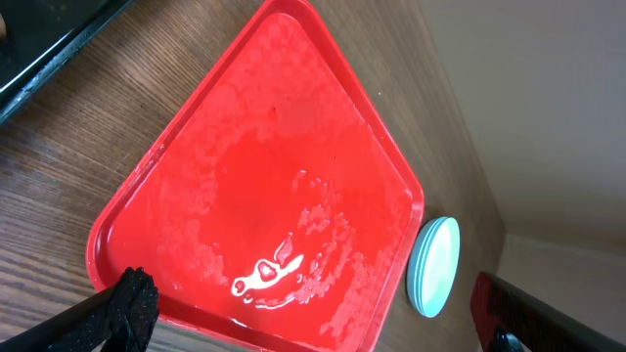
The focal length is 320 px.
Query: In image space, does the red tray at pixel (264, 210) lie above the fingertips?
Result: Yes.
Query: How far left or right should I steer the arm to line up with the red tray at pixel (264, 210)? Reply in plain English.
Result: 46 millimetres left.
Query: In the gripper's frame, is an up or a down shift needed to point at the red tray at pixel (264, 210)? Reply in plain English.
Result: Go down.
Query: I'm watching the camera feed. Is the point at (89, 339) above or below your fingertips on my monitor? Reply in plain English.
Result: The point at (89, 339) appears below the fingertips in the frame.
